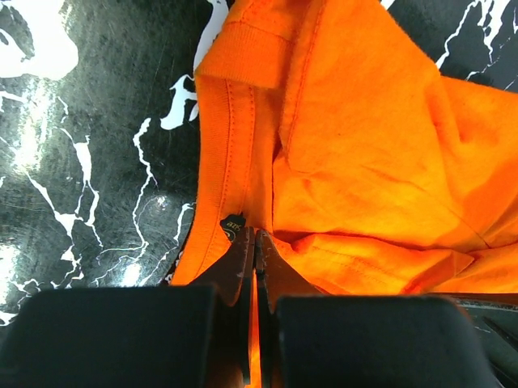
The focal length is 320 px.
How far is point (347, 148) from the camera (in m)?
0.124
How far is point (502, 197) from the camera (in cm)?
19.8
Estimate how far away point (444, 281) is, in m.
0.214
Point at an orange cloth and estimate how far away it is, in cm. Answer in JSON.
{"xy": [375, 162], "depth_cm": 13.9}
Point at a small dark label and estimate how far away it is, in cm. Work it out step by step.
Pixel: (232, 224)
Endpoints: (225, 232), (241, 216)
Span in pixels = √((241 - 225)² + (232 - 216)²) = 23 px
Real span ≈ 1.1 cm
Depth = focal length · real span / span in pixels = 320 · 1.1 / 23 = 15.3 cm
